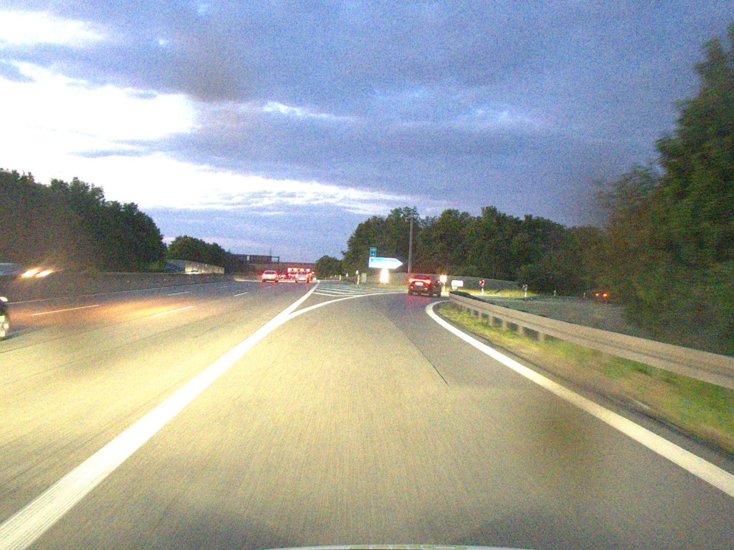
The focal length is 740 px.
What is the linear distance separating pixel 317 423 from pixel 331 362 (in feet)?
15.5

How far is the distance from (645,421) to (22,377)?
7845 mm

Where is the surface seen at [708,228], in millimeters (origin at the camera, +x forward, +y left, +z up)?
(18210, -8405, 1102)

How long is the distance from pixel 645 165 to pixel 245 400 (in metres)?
16.5

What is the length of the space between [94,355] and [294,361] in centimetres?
341

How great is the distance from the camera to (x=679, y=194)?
63.1 feet

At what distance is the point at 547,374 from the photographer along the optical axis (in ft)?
37.1

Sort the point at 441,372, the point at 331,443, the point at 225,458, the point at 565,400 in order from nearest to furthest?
the point at 225,458
the point at 331,443
the point at 565,400
the point at 441,372

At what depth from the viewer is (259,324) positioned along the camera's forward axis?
19.6 m

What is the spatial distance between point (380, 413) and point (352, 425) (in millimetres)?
729

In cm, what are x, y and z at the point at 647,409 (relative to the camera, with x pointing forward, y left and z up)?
(848, -321, -146)

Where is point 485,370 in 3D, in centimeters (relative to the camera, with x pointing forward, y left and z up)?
(1164, -187, -142)

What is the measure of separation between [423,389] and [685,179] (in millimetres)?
13919

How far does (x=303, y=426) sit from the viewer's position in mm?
7171

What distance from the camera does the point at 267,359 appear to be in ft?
40.6

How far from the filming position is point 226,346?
14183 mm

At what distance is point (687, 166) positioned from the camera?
64.7 feet

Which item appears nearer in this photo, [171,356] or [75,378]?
[75,378]

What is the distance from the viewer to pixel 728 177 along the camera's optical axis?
1900 centimetres

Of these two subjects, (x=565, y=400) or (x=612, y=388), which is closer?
(x=565, y=400)

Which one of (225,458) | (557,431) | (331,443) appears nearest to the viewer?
(225,458)

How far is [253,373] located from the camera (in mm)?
10593
